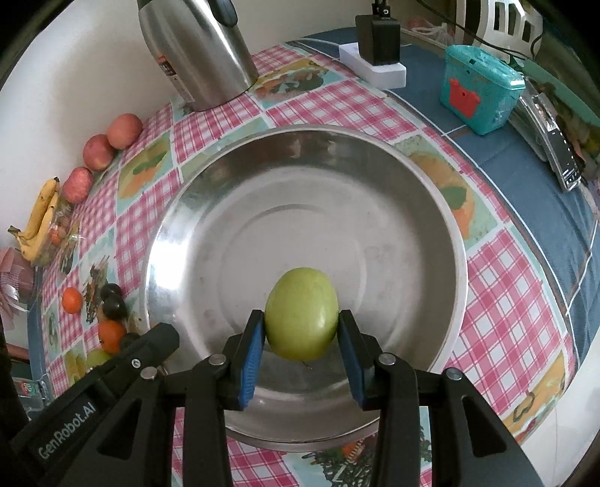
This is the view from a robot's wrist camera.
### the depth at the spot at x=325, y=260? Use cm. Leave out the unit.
16.2

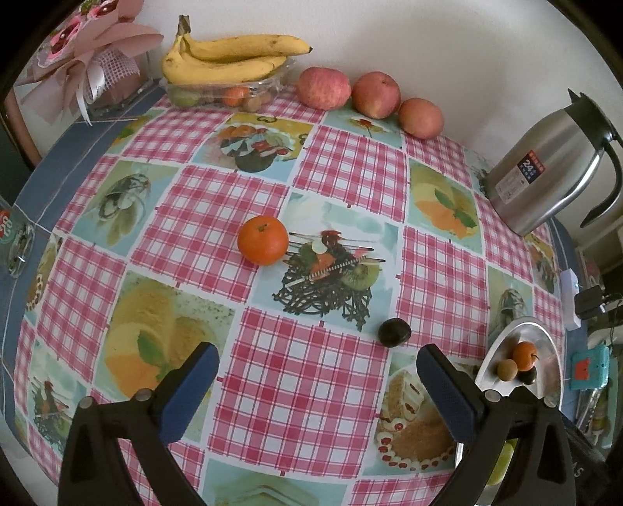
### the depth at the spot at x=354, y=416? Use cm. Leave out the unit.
16.1

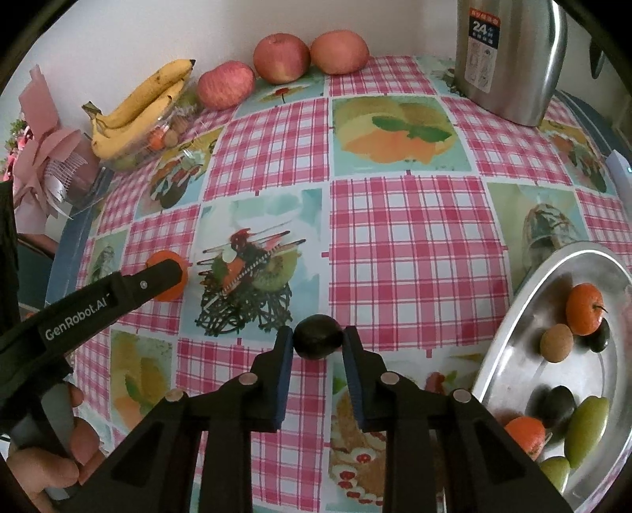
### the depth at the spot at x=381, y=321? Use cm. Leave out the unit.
13.7

